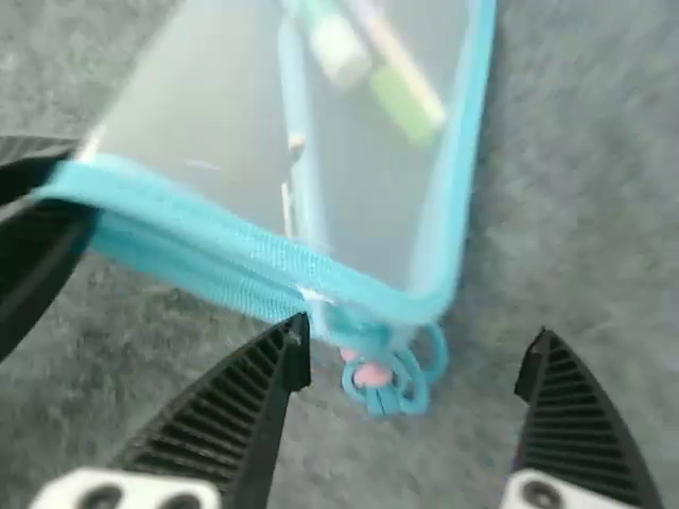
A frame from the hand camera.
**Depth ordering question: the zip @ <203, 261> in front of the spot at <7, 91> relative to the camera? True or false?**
True

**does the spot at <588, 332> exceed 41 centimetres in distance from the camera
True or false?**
False

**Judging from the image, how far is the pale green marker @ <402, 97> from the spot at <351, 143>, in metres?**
0.041 metres

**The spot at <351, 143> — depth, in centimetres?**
22.9 centimetres

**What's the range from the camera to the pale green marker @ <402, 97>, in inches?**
9.7 inches

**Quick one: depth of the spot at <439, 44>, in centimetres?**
25.6 centimetres

